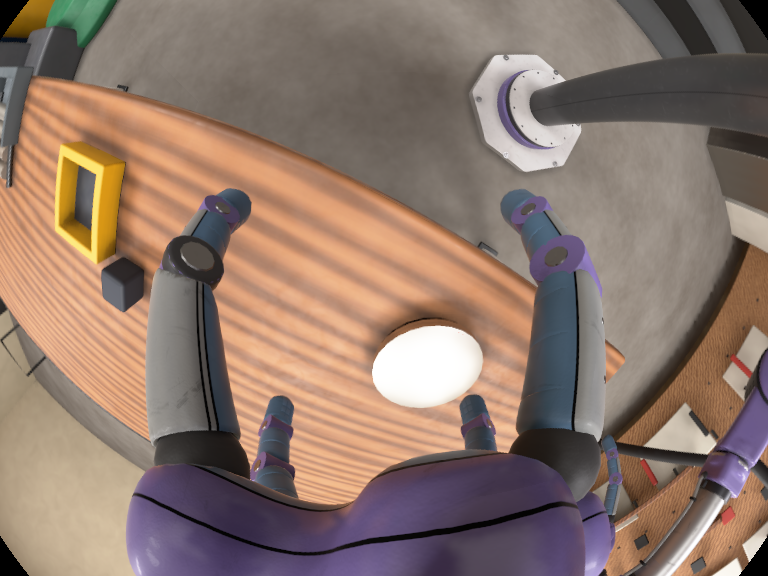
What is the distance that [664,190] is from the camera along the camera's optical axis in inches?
38.52

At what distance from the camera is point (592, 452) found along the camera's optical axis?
0.038 m

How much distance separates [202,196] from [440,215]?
0.936m

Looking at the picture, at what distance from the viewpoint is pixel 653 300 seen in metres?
1.322

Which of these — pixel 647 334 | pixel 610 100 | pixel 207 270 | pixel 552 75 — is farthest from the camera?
pixel 647 334

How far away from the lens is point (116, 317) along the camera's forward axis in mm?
358

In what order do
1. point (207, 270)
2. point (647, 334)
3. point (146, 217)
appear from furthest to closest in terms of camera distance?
point (647, 334), point (146, 217), point (207, 270)

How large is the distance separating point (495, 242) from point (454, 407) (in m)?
0.873

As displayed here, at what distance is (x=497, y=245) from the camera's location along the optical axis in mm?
1139

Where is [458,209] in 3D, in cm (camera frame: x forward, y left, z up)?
(106.8, -30.5, 32.1)

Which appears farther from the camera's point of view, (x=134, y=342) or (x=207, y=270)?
(x=134, y=342)

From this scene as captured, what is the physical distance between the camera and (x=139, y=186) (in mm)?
265

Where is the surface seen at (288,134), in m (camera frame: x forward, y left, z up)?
(0.912, 0.371, 0.597)

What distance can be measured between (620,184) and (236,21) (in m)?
1.979

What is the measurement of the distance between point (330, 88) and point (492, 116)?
626 millimetres

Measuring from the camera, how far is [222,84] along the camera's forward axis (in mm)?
782

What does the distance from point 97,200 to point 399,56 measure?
105.3 cm

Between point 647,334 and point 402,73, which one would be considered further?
point 647,334

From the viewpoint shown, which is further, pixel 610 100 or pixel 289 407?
pixel 610 100

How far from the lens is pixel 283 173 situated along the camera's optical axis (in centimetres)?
28.0

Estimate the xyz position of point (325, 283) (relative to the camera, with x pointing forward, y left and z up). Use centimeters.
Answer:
(34.2, 7.4, 0.6)

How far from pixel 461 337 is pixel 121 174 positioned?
0.544 m

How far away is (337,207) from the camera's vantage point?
0.301m
